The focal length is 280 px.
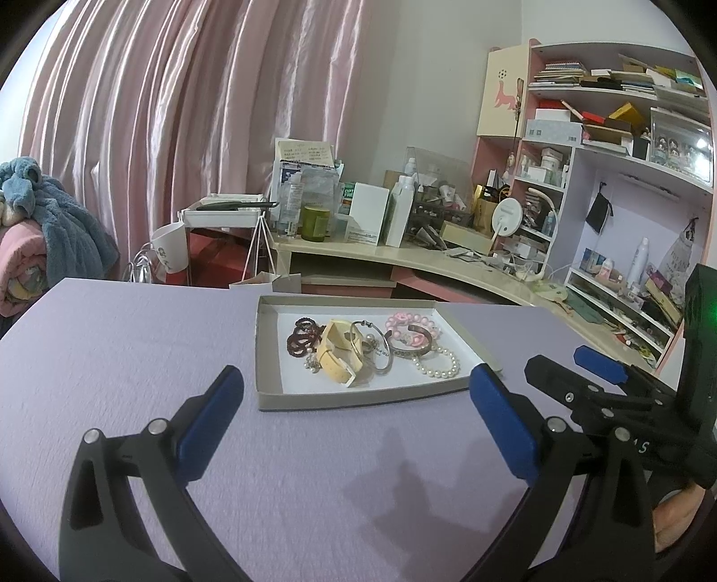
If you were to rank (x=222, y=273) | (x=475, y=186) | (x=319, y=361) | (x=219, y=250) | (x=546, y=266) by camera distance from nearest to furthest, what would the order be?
(x=319, y=361), (x=222, y=273), (x=219, y=250), (x=546, y=266), (x=475, y=186)

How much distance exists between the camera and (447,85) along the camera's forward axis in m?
0.988

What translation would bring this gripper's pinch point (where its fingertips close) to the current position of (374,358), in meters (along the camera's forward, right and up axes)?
(0.212, 0.021, -0.049)

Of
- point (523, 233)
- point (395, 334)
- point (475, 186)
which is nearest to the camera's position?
point (395, 334)

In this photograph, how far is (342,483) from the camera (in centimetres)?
18.4

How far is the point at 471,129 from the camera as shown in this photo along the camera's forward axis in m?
1.118

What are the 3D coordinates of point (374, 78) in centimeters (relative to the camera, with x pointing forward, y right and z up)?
(89.6, 7.0, 89.6)

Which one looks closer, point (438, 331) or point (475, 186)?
point (438, 331)

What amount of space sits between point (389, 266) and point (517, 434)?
89.2cm

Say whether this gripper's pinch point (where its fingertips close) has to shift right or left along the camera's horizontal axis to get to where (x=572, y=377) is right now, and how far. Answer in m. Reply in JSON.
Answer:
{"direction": "right", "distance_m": 0.116}

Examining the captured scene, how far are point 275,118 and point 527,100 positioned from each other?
3.553 ft

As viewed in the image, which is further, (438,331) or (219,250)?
(219,250)

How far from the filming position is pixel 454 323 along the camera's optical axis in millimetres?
425

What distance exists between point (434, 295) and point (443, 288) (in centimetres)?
3.7

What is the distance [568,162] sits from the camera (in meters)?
0.761

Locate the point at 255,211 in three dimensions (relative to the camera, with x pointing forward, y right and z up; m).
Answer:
(0.628, -0.252, 0.202)

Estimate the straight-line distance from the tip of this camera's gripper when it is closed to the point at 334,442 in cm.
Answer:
13.7

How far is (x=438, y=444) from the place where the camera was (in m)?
0.233

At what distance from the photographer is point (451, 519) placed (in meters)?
0.158

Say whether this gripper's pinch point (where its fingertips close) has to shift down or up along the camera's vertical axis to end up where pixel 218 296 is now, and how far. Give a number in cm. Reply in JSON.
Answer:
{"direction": "up", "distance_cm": 2.9}

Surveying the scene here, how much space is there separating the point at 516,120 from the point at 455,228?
0.611m

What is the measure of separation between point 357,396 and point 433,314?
0.262 m

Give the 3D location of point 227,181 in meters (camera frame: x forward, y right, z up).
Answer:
(0.869, -0.476, 0.409)

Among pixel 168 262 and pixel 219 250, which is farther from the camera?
pixel 219 250

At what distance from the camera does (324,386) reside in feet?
0.929

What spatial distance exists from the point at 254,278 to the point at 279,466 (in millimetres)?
569

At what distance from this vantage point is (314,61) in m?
0.786
